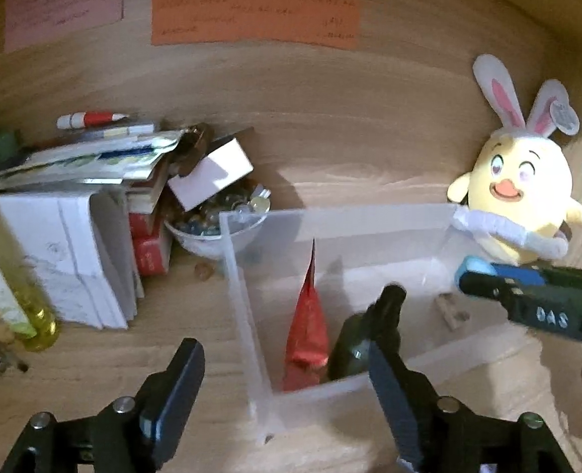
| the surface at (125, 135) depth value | 236 millimeters |
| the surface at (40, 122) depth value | 242 millimeters |
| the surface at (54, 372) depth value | 188 millimeters |
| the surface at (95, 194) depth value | 170 millimeters |
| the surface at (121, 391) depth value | 190 millimeters |
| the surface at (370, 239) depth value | 307 millimeters |
